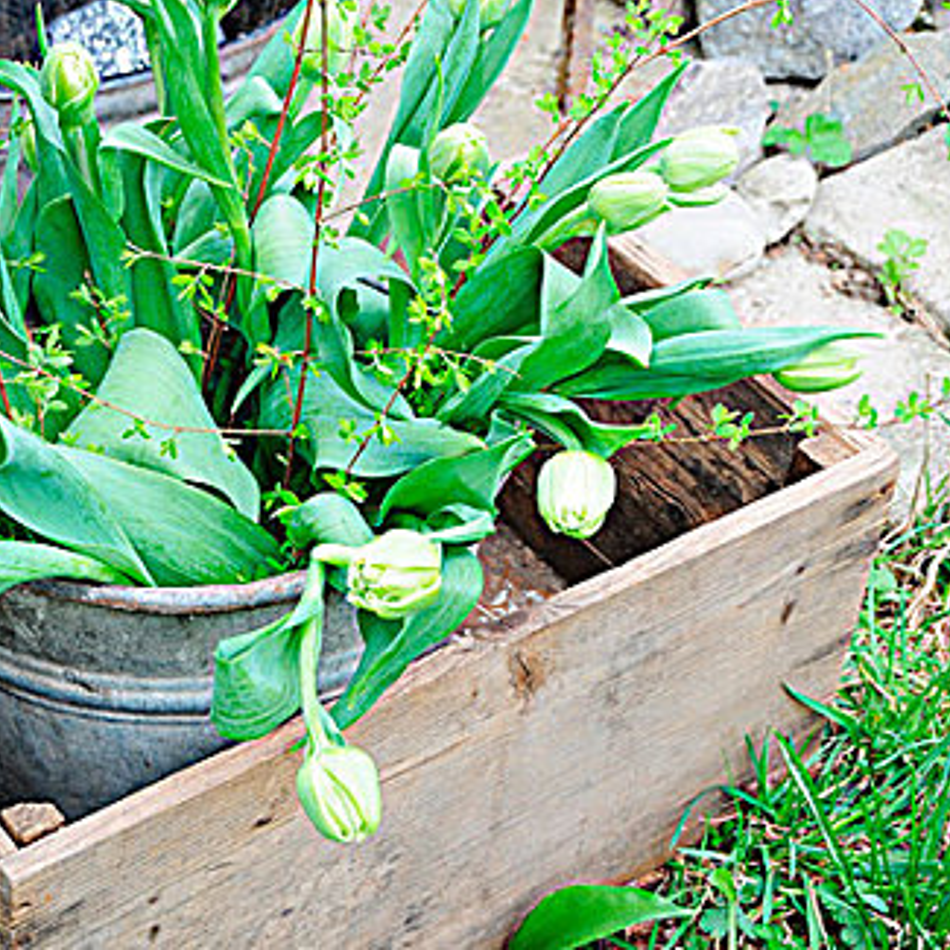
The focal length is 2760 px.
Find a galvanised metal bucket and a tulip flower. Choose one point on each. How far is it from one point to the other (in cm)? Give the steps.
Galvanised metal bucket: pixel (103, 679), depth ≈ 142.5 cm
Tulip flower: pixel (390, 571), depth ≈ 128.3 cm
Difference in the image plane ≈ 15.4 cm
Depth difference = 142.5 - 128.3 = 14.2 cm
Straight-line distance = sqrt(difference in the image plane^2 + depth difference^2) = sqrt(15.4^2 + 14.2^2) = 20.9 cm
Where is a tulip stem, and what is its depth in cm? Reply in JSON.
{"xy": [314, 659], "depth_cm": 129.9}
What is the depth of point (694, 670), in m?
1.658
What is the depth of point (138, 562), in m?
1.383
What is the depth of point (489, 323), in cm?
148.7
